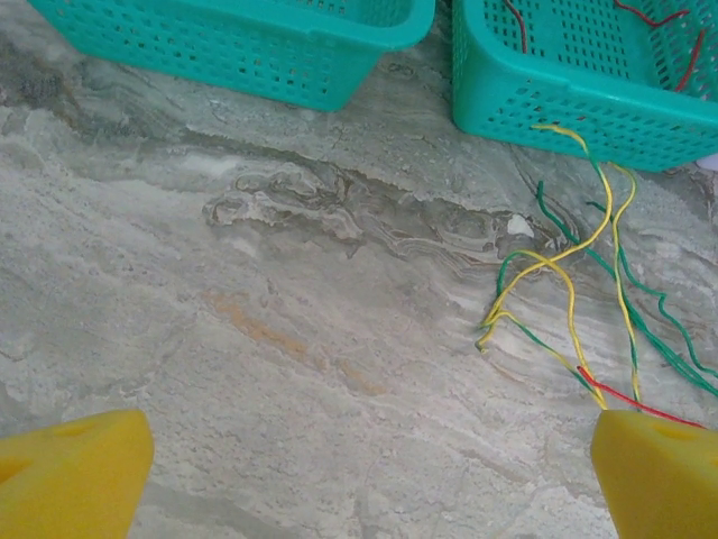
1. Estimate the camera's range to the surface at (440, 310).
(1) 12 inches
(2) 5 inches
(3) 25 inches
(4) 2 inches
1
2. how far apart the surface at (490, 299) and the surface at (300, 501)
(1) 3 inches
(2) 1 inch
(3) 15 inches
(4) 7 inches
4
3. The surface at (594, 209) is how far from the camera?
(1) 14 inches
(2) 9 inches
1
